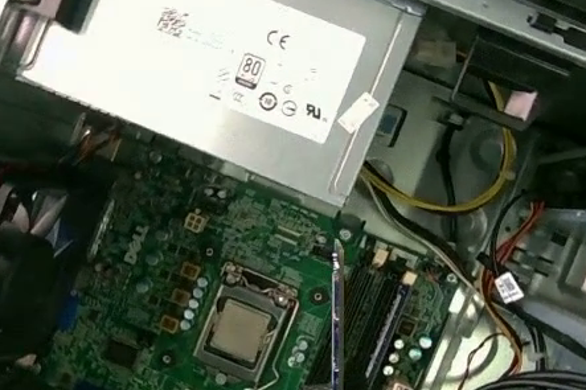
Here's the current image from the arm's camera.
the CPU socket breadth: 45 millimetres
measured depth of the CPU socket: 330 millimetres
